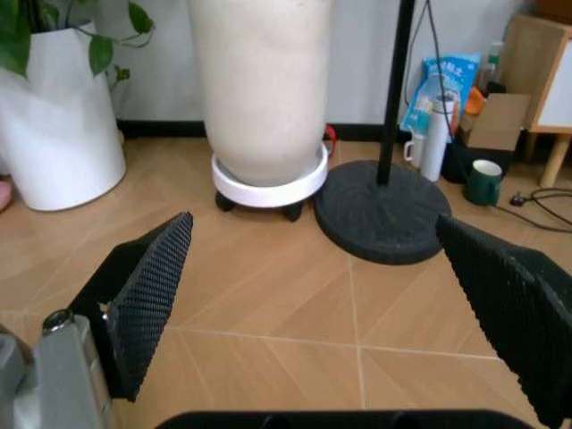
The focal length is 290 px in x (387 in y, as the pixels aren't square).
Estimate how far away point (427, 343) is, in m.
0.630
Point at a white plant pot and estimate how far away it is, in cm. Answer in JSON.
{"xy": [264, 84], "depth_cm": 73.0}
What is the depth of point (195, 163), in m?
1.236
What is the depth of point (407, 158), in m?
1.143
